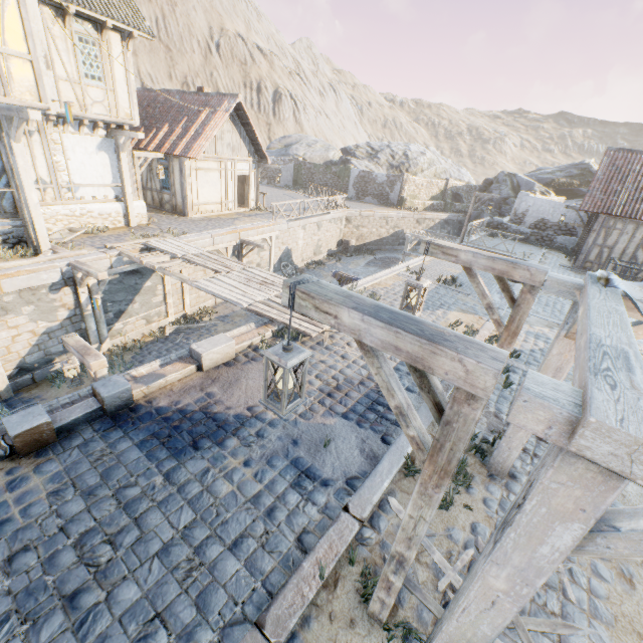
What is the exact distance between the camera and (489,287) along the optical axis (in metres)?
12.9

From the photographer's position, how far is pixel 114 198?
45.0 ft

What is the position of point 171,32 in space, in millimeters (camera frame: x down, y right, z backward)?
(-50706, -26367, -56438)

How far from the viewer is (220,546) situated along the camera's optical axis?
11.4ft

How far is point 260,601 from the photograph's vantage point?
122 inches

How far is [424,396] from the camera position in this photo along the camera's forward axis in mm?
2029

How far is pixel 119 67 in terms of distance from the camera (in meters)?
11.9

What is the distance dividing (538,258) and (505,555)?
20.9 m

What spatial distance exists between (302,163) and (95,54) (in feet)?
87.0

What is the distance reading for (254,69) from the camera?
61969 millimetres

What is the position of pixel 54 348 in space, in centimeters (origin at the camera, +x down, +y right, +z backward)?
(83, -831, -1002)

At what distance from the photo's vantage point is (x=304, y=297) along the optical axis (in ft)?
7.48

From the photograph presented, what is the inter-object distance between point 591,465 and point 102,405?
18.2 feet

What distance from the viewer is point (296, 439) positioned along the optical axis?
16.0ft

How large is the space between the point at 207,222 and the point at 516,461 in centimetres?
1659

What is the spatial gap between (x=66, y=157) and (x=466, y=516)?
1604 centimetres

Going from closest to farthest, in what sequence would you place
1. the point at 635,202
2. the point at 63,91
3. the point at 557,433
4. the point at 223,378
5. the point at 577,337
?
1. the point at 557,433
2. the point at 577,337
3. the point at 223,378
4. the point at 63,91
5. the point at 635,202

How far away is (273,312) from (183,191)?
12.5 m

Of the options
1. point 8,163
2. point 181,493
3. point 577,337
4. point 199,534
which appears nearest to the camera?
point 577,337

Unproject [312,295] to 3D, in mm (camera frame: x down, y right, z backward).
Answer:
(-177, -59, -2227)

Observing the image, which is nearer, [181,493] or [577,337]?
[577,337]

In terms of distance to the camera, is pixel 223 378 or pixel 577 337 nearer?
pixel 577 337

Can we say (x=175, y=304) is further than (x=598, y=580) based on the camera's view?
Yes
